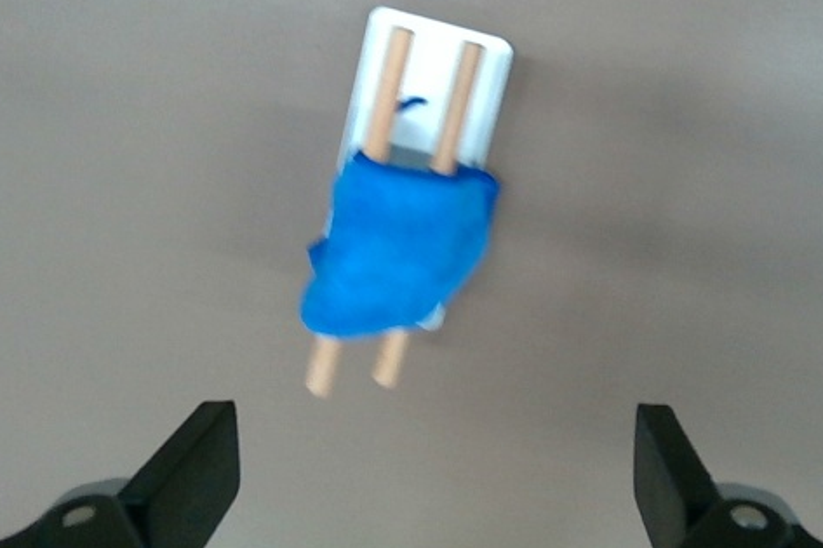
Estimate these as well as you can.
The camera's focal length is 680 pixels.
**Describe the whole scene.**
A white, rounded rectangular object lies on a plain greyish surface, with light wooden sticks along it and a bright blue cloth wrapped over or laid across its middle. Two dark gripper fingers reach in from the bottom corners. The picture is slightly blurry.

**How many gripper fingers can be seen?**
Two

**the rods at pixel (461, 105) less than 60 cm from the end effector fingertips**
Yes

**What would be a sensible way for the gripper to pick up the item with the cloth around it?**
Close the jaws gently across its narrow sides so that the loose cloth and the wooden sticks don't slip out of place.

